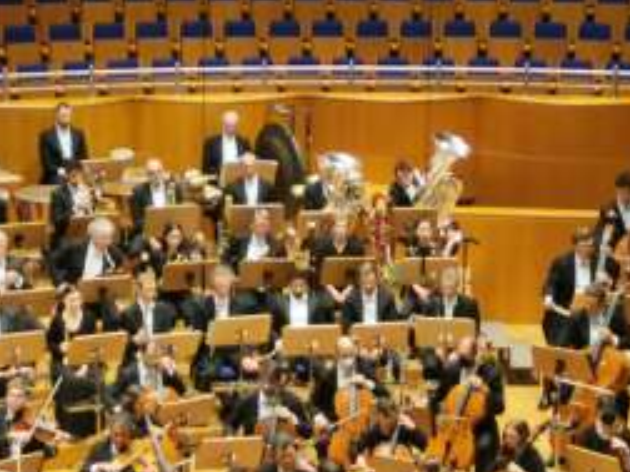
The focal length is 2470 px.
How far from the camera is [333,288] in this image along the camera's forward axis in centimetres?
2029

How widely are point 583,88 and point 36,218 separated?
5.89 m

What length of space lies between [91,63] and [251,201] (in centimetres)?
417

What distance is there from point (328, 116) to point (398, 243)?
12.5 feet

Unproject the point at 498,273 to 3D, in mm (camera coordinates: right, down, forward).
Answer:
(1760, 364, 24065)

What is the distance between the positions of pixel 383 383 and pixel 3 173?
531cm

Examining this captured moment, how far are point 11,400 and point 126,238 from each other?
5118 millimetres

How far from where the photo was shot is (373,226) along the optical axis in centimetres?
2136

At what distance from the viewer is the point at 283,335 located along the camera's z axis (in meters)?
19.0

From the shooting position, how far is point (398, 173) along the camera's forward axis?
874 inches

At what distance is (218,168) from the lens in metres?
23.2

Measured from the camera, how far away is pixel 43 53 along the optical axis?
84.4ft

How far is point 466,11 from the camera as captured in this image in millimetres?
27194

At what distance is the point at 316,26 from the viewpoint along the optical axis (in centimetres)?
2696

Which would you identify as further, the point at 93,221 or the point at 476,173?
the point at 476,173

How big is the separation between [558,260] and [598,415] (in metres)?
3.62

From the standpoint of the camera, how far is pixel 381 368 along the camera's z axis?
63.5ft

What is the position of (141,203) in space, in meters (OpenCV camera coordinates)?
(-1.54, -0.29, 21.91)

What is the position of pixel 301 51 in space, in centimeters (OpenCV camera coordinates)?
(-15, -196, 2640)

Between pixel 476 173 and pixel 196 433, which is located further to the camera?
pixel 476 173
